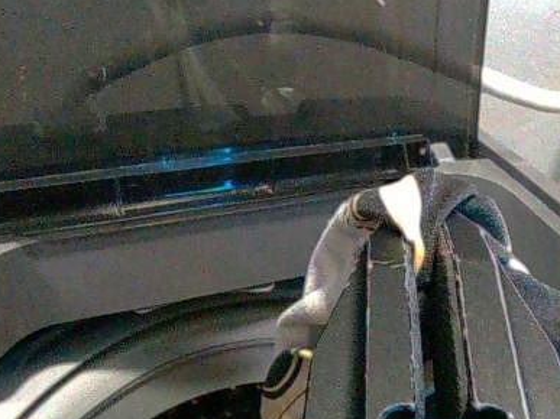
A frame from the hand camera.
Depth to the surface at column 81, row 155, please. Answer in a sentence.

From the lens, the surface at column 81, row 155 is about 35.7 centimeters away.

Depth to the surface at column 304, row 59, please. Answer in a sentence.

From the lens, the surface at column 304, row 59 is about 36.3 centimeters away.

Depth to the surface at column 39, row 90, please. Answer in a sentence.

From the lens, the surface at column 39, row 90 is about 32.9 centimeters away.

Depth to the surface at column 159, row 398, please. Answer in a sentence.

From the lens, the surface at column 159, row 398 is about 46.1 centimeters away.

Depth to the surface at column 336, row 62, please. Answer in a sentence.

From the lens, the surface at column 336, row 62 is about 36.9 centimeters away.

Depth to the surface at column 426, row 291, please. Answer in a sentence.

From the lens, the surface at column 426, row 291 is about 9.0 centimeters away.

